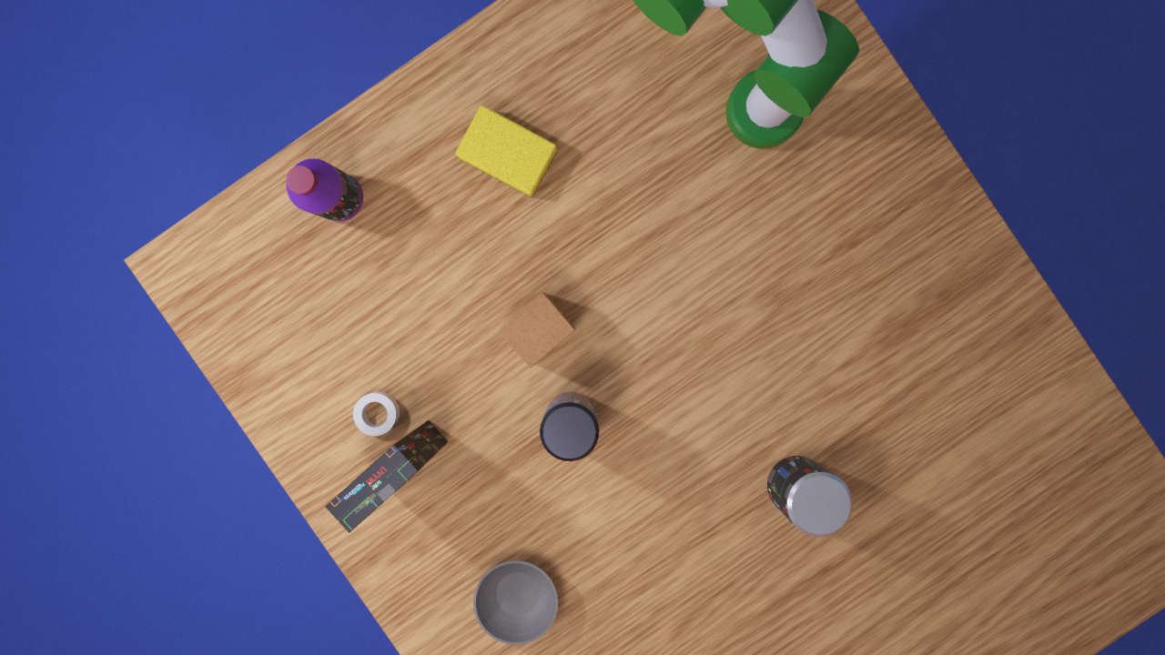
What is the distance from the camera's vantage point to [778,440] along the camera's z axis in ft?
3.338

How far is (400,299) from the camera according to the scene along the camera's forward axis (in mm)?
1015

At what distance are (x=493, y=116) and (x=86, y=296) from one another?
1300 millimetres

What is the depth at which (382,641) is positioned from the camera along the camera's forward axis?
181.1 centimetres

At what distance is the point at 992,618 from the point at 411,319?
82.3 cm

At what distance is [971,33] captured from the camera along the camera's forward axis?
69.87 inches

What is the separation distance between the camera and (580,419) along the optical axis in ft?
2.937

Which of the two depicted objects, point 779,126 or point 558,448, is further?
point 779,126

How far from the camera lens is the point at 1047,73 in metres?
1.776

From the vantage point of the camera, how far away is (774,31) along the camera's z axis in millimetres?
734

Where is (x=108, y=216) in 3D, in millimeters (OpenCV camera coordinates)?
(-1047, -246, 1790)

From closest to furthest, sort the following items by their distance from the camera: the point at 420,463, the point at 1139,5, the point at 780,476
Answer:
the point at 420,463 → the point at 780,476 → the point at 1139,5

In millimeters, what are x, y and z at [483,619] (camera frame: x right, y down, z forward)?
(-122, 359, 997)

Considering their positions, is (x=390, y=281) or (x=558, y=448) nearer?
(x=558, y=448)

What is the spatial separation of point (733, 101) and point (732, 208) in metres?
0.129

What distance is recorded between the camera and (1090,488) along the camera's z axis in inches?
40.07

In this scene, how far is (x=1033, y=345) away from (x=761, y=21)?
589 mm

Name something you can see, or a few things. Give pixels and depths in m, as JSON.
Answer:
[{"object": "bowl", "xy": [515, 602], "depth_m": 1.019}, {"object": "box", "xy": [536, 329], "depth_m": 0.941}]
